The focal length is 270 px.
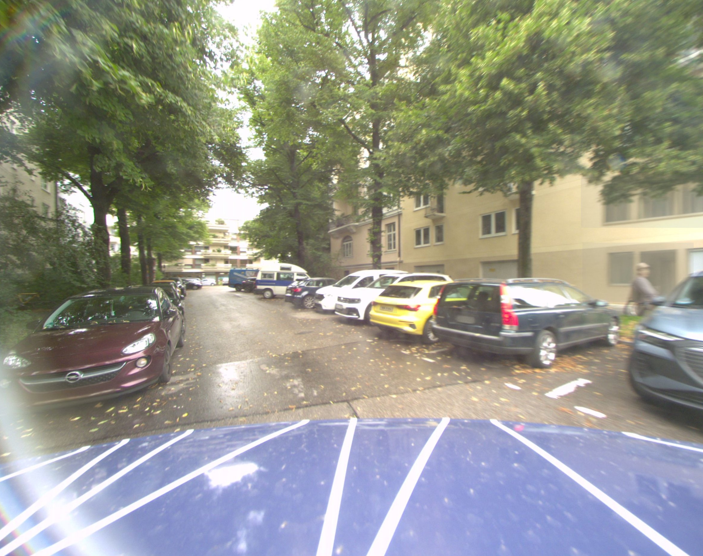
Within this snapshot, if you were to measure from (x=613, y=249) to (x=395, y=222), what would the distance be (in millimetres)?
14132

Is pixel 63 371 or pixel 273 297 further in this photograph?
pixel 273 297

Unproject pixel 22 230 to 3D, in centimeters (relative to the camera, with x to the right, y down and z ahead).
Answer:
(-989, -144, 837)

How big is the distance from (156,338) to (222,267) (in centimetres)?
5636

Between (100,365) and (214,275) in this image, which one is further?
(214,275)

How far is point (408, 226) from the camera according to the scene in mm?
21258

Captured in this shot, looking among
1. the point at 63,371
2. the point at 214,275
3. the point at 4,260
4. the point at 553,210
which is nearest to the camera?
the point at 63,371

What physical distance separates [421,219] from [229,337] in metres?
16.1

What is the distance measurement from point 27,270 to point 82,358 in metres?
7.93

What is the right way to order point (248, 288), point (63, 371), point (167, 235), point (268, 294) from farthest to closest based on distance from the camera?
point (167, 235) → point (248, 288) → point (268, 294) → point (63, 371)

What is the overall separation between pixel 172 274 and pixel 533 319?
62.2 metres

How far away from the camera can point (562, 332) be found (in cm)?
453

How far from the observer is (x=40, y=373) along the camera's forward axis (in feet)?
10.6

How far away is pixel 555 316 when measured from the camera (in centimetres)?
446

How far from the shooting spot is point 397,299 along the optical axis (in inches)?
249

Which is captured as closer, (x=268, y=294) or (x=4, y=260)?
(x=4, y=260)

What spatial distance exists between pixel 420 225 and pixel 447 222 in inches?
97.0

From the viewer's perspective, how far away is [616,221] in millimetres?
10853

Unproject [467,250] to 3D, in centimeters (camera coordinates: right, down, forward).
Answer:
(718, -166, 1677)

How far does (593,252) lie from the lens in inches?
452

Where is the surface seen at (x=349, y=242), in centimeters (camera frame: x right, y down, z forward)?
(-20, -401, 3094)

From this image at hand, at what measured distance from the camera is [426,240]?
22.6 meters

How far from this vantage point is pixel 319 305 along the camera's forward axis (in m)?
10.7
